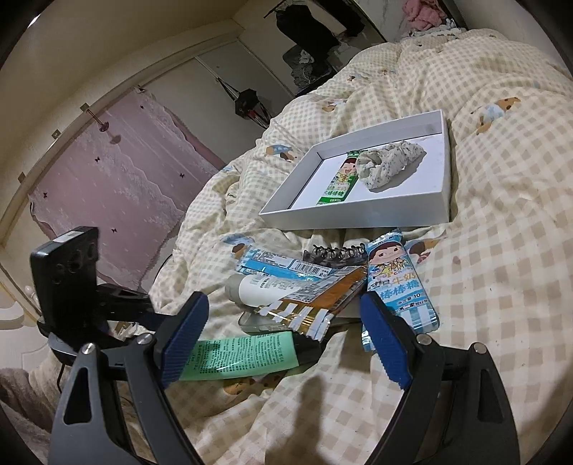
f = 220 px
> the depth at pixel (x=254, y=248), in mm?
303
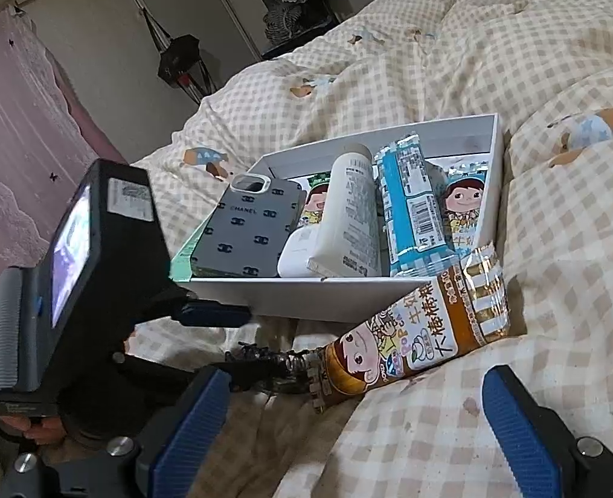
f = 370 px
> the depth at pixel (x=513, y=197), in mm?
207
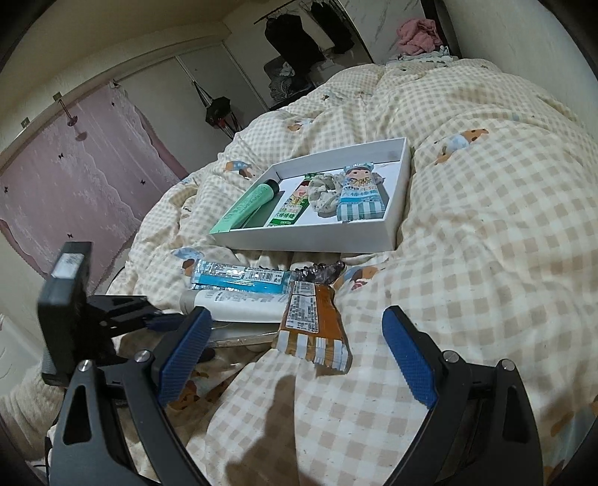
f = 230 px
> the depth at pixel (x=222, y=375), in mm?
183
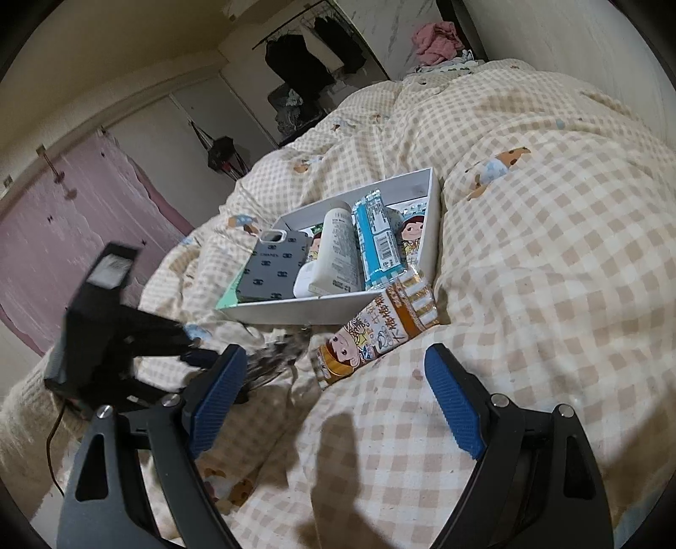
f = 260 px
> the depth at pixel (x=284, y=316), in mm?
266
